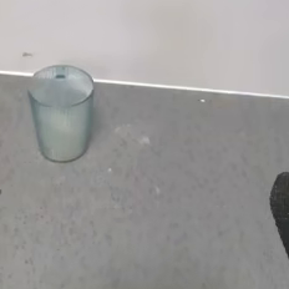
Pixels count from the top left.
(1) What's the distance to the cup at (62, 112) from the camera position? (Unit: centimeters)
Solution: 49.2 cm.
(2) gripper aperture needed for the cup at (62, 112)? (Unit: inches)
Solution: Around 2.8 in, I'd say.
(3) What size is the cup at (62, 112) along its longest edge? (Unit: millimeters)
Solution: Approximately 130 mm.
